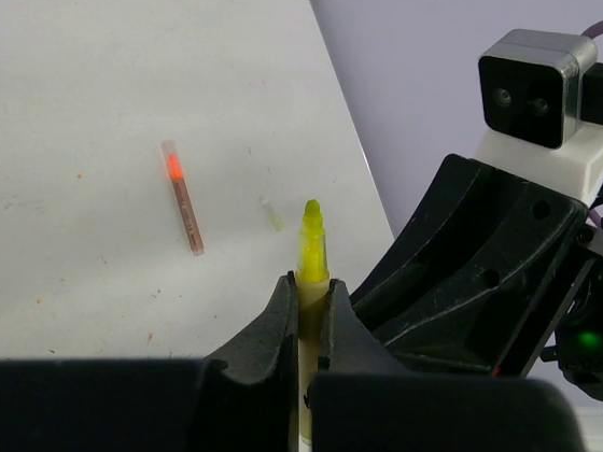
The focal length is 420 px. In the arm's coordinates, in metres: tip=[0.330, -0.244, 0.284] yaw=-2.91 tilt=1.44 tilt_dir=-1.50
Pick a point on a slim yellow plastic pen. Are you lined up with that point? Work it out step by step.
Slim yellow plastic pen: pixel (311, 240)
Spot straight below the gripper: (29, 366)
Gap right in the image ≈ -0.025 m (measured parallel to the ground, though from here the point appears right of the landing spot)
Gap up in the image ≈ 0.004 m
Image right, in the arm's axes = (cos(yaw), sin(yaw)) = (cos(-2.91), sin(-2.91)) = (-0.973, -0.230)
Image up, in the arm's axes = (-sin(yaw), cos(yaw)) = (0.230, -0.973)
Move = gap right · image right + gap up · image up = -0.025 · (-0.973, -0.230) + 0.004 · (0.230, -0.973) = (0.025, 0.002) m
Goal = tip + move = (0.330, -0.244) + (0.025, 0.002) = (0.355, -0.242) m
Length of the move = √(0.025² + 0.002²) = 0.025 m
Lined up (within 0.02 m)? 0.025 ≥ 0.02, so no
